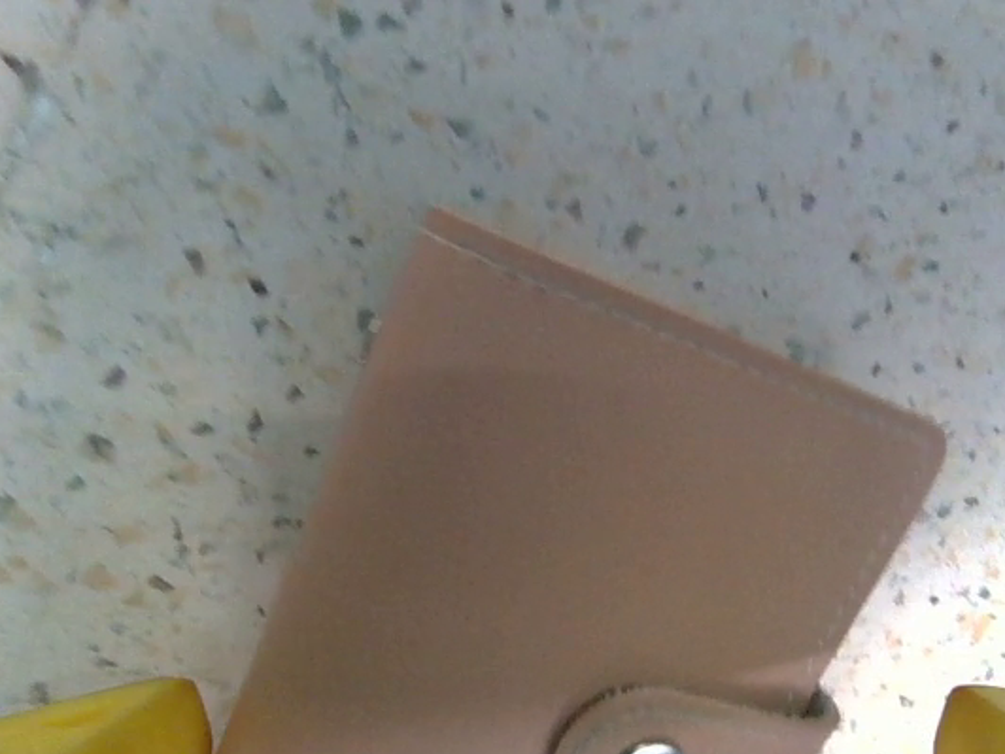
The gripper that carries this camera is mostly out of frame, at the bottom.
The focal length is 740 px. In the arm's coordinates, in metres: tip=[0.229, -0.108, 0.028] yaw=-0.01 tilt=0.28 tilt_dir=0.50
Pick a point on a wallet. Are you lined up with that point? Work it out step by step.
Wallet: at (603, 530)
Where the gripper would land: (569, 722)
Error right in the picture: about 0.004 m
Error up in the picture: about 0.027 m
Picture right, in the arm's axes = (cos(yaw), sin(yaw)) = (cos(-0.01), sin(-0.01)) = (1.000, -0.010)
Picture up, in the arm's axes = (-sin(yaw), cos(yaw)) = (0.010, 1.000)
Move = error right * picture right + error up * picture up = 0.004 * (1.000, -0.010) + 0.027 * (0.010, 1.000) = (0.004, 0.027) m
Target = tip + move = (0.229, -0.108) + (0.004, 0.027) = (0.233, -0.081) m
Length of the move = sqrt(0.004^2 + 0.027^2) = 0.027 m
Lined up (within 0.02 m)? 0.027 >= 0.02, so no
